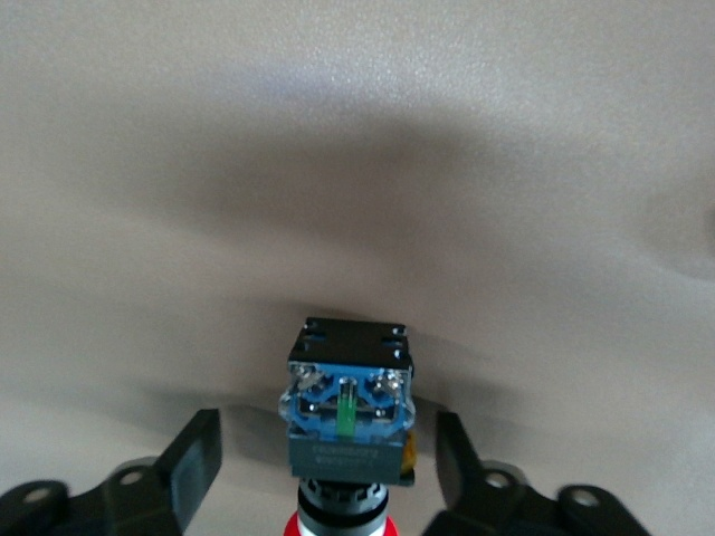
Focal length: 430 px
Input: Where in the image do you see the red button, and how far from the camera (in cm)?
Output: (x=348, y=419), 12 cm
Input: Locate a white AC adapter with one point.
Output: no white AC adapter visible
